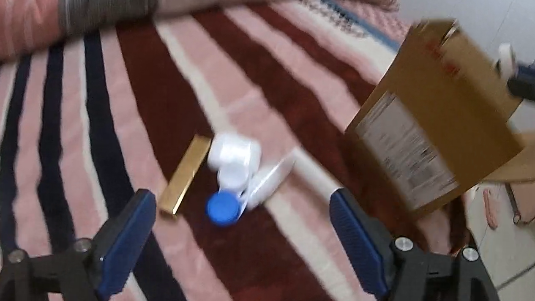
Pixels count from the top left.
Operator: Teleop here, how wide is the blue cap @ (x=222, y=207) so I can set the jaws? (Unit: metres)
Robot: Approx. 0.032 metres
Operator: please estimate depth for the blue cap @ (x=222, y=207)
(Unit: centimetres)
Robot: Approx. 21.8 centimetres
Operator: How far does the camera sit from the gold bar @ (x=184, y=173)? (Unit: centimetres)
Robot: Approx. 23.3 centimetres
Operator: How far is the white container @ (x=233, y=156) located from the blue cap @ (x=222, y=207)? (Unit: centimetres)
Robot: Approx. 5.6 centimetres
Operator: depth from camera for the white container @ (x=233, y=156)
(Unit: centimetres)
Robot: Approx. 25.5 centimetres
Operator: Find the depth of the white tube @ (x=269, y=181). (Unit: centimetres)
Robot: Approx. 24.6 centimetres
